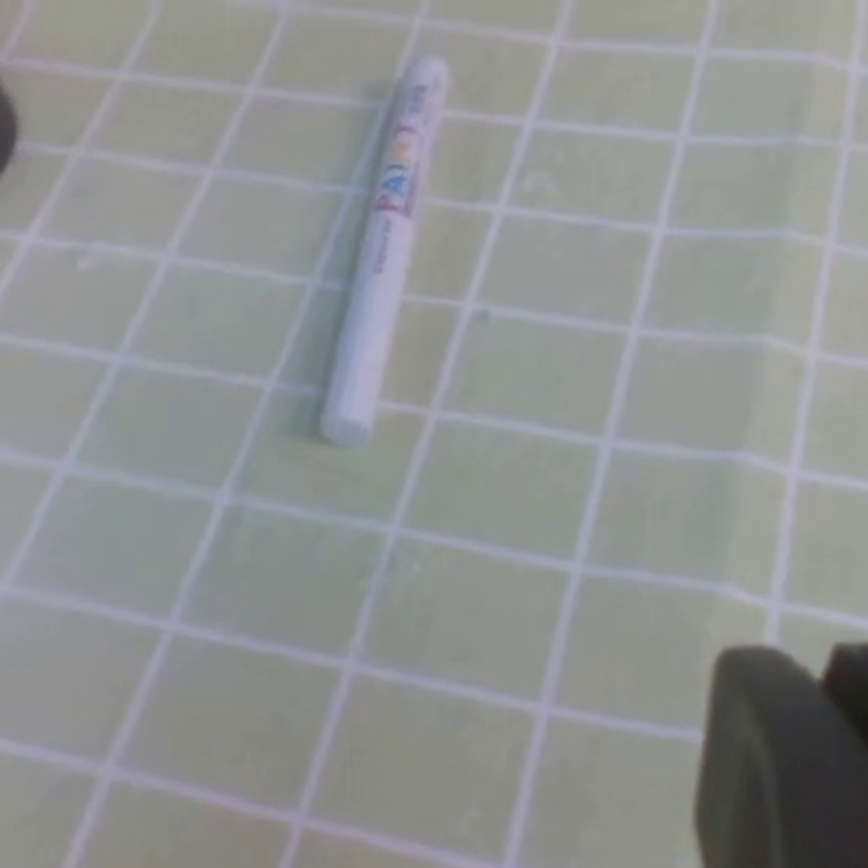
Width of the white paint pen please. Reply in plain English.
The breadth of the white paint pen is about 15 millimetres.
Which one is less deep in the scene, the white paint pen or the checked tablecloth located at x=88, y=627? Reply in plain English.
Comparing the white paint pen and the checked tablecloth, the smaller distance from the camera belongs to the checked tablecloth.
